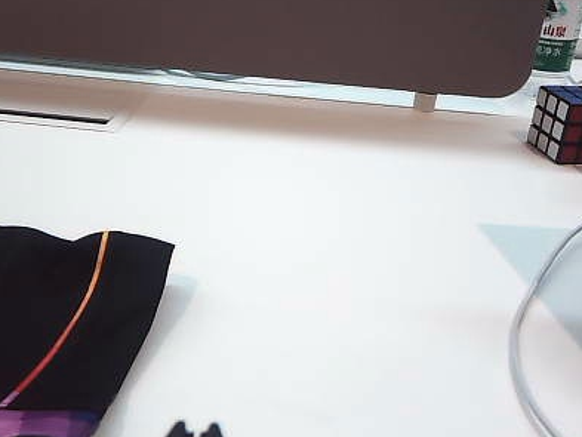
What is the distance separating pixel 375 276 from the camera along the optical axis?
0.447 metres

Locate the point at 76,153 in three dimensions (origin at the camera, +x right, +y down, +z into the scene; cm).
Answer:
(-18.7, -5.7, 57.8)

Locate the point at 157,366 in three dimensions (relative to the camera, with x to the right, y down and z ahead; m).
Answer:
(-0.069, 0.077, 0.352)

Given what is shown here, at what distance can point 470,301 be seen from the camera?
43.0 cm

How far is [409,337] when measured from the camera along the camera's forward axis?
0.392 meters

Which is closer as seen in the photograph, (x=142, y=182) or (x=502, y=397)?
(x=502, y=397)

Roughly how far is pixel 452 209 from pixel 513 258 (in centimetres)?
7.4

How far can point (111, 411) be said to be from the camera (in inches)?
12.67

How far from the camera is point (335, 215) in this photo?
0.517 m

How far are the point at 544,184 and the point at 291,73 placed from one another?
0.286 metres

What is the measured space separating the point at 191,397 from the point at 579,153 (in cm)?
46.9

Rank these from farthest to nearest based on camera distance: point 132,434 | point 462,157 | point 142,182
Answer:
1. point 462,157
2. point 142,182
3. point 132,434

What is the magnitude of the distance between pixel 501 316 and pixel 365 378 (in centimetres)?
11.1

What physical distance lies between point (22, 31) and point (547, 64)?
602 mm

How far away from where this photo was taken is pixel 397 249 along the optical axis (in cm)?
47.9

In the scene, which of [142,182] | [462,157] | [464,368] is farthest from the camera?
[462,157]

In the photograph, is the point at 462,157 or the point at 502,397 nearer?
the point at 502,397

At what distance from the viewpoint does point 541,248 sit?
49.9 cm

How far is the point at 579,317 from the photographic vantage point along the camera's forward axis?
42.5cm

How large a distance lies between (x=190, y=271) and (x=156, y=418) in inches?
4.97

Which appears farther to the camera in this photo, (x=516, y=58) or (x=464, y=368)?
(x=516, y=58)

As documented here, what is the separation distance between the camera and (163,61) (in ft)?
2.405

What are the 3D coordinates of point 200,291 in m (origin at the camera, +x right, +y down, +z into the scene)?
(-0.056, 0.045, 0.414)
